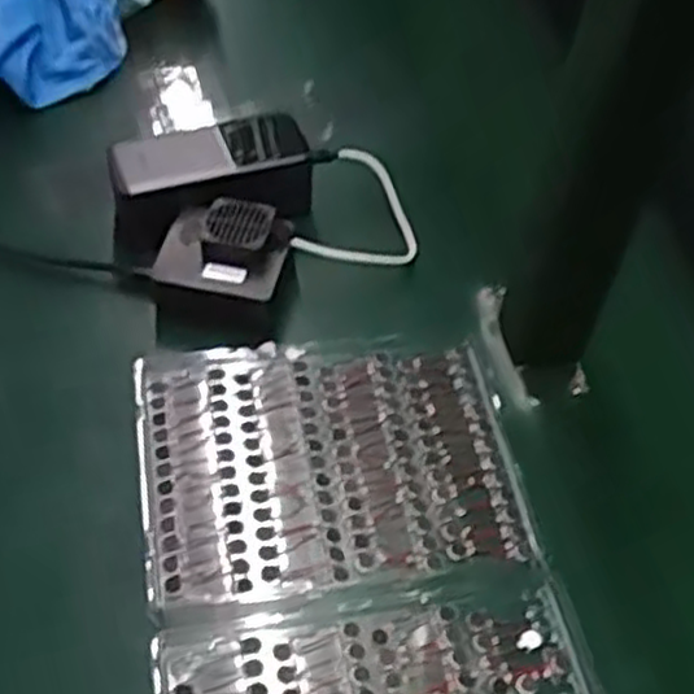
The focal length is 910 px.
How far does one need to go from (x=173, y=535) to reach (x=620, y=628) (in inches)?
11.93

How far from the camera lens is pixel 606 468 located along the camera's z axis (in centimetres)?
56.8

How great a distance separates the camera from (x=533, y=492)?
1.863 ft

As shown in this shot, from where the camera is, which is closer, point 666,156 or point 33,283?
point 666,156

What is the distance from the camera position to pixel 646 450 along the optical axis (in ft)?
1.86

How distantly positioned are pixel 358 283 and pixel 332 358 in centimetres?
9.9

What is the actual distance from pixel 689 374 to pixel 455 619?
22.4cm

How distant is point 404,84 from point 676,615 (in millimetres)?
546

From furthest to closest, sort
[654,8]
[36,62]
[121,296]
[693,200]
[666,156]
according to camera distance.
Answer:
[36,62], [121,296], [693,200], [666,156], [654,8]

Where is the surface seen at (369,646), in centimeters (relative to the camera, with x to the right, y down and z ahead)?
(1.1, 15.0, 44.1)

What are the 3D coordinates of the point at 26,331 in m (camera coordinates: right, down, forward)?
(-0.196, -0.008, 0.561)

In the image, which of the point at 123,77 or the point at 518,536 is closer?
the point at 518,536

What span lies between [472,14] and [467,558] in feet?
2.08

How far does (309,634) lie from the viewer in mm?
443

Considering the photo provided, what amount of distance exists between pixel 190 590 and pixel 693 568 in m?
0.33

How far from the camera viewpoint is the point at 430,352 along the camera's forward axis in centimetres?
57.8

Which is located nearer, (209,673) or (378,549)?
(209,673)

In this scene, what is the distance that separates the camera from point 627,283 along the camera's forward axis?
530 mm

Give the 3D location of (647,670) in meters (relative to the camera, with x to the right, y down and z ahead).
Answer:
(0.199, 0.213, 0.583)

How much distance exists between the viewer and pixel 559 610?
459 mm

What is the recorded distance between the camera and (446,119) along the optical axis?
98.4 cm

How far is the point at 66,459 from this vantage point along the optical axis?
1.643 feet

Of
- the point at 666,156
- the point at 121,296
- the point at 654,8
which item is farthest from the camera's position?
the point at 121,296
